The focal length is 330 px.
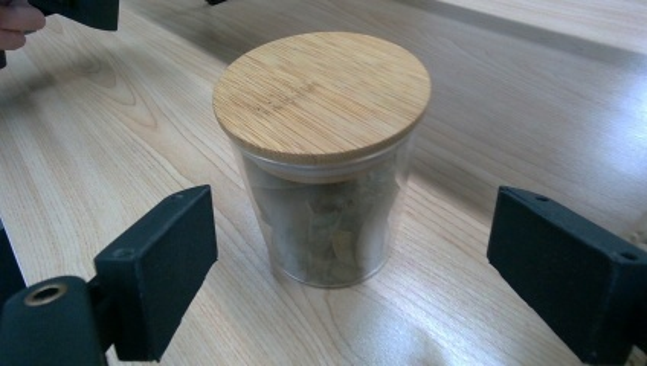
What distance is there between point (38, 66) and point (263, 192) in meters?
0.336

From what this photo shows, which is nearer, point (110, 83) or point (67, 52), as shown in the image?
point (110, 83)

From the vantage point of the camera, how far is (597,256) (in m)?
0.063

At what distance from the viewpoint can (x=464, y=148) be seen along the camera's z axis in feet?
0.654

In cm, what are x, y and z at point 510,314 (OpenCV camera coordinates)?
(7.7, 5.4, 13.5)

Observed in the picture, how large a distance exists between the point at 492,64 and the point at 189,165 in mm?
236

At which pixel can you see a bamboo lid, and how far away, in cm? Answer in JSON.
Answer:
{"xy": [324, 96], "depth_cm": 9.7}

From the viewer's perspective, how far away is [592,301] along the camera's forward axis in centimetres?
6.4

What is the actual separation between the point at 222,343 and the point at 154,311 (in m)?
0.081

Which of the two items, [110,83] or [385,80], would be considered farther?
[110,83]

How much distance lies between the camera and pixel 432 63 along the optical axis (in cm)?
26.5

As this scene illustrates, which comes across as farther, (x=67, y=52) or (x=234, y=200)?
(x=67, y=52)

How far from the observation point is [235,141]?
91 millimetres

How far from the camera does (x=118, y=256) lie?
0.197 ft

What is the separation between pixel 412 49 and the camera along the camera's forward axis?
281 millimetres

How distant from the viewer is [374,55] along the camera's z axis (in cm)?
11.1

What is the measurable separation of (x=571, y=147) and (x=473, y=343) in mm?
138

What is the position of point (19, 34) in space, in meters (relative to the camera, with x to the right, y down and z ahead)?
(-0.211, -0.103, 0.229)
